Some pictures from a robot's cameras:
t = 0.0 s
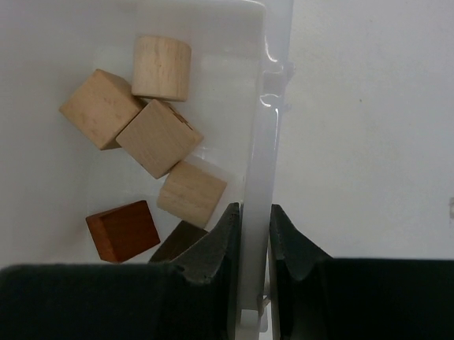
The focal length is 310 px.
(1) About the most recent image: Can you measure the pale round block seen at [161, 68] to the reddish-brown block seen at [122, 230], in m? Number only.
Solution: 0.100
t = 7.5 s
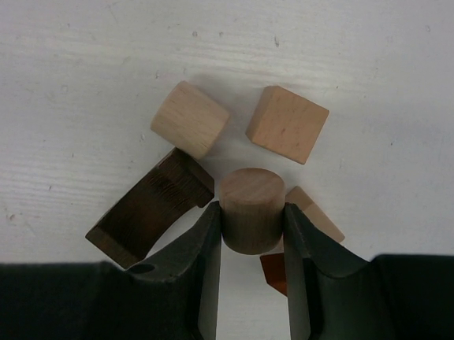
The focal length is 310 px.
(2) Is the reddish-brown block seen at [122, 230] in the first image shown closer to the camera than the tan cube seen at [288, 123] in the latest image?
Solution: no
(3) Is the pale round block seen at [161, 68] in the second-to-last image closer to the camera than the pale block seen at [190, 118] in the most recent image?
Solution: no
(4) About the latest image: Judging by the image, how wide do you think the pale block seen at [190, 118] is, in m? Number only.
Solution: 0.029
